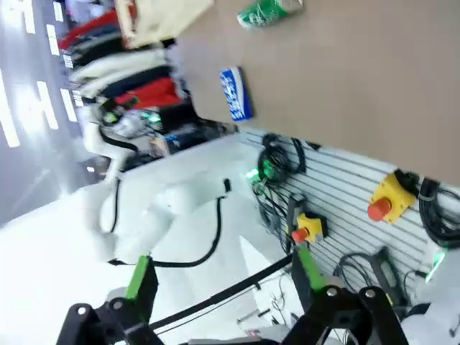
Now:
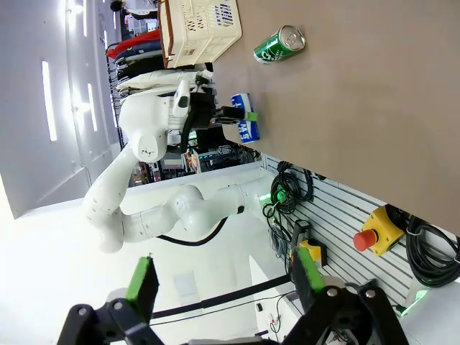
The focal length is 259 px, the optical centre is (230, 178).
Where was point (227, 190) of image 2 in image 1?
[207, 173]
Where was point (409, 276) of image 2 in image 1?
[423, 240]
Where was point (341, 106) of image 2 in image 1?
[354, 73]
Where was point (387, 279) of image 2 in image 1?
[397, 245]
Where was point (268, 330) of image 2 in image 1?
[270, 309]
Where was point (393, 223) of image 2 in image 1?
[406, 190]
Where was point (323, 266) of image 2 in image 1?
[324, 238]
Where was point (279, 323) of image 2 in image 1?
[283, 300]
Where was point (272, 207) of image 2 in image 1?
[261, 184]
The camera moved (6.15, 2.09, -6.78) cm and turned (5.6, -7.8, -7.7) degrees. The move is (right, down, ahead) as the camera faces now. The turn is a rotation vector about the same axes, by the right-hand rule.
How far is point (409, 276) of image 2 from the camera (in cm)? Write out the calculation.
Same point in image 1: (423, 240)
Lens distortion: too large to triangulate
Depth by eye: about 41.8 cm
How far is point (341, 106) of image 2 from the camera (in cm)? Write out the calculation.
Same point in image 1: (354, 73)
Lens distortion: too large to triangulate
Depth by eye: about 37.1 cm
